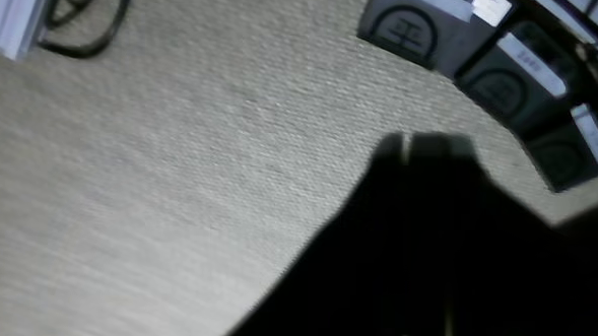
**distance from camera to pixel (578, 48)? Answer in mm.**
563 mm

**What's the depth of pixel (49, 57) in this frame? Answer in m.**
0.720 m

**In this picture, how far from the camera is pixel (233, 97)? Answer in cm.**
70.7 cm

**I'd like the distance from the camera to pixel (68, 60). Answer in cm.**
71.6 cm

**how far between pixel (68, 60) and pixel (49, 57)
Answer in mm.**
21 mm

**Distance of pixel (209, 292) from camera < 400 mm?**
No

